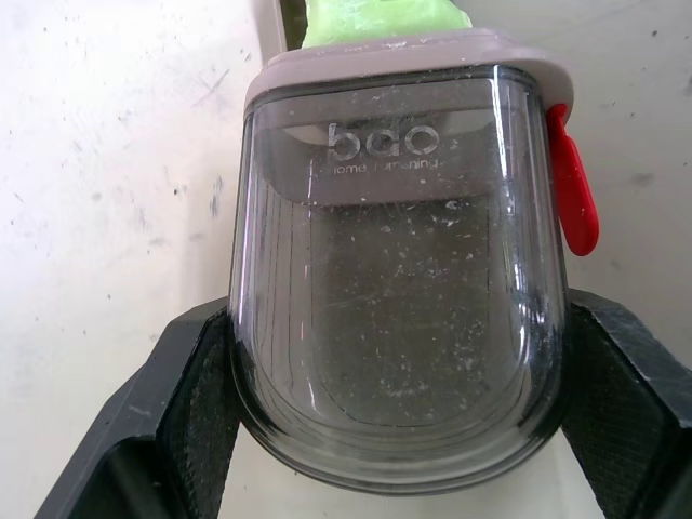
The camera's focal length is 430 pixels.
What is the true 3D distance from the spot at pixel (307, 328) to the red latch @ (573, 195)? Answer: 57 mm
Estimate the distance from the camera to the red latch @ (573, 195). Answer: 81 mm
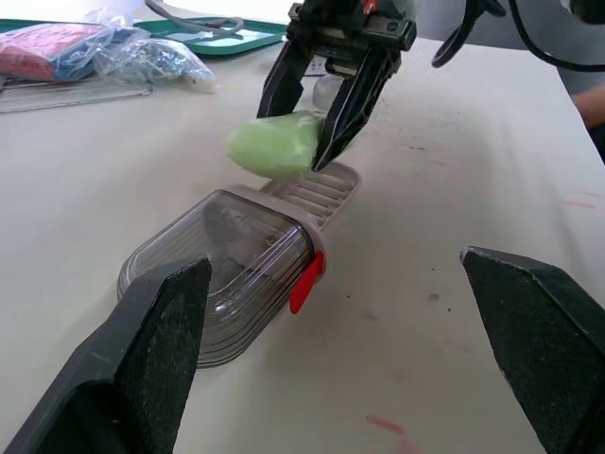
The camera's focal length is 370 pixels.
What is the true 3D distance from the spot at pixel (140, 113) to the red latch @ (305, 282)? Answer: 290 mm
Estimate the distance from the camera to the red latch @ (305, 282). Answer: 168 mm
